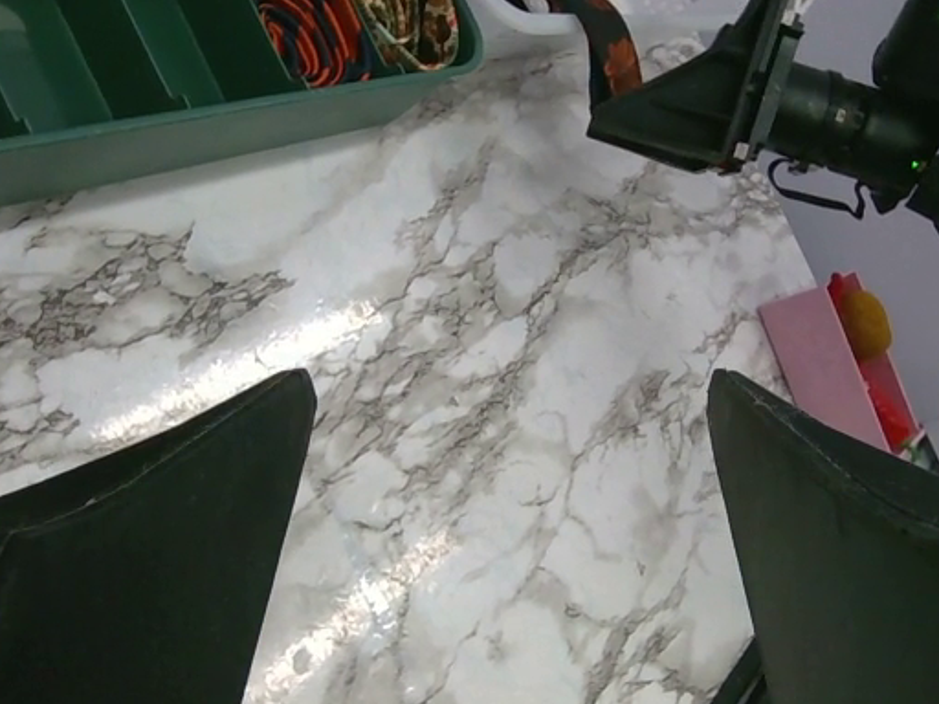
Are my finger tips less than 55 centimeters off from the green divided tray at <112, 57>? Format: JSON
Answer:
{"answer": true}
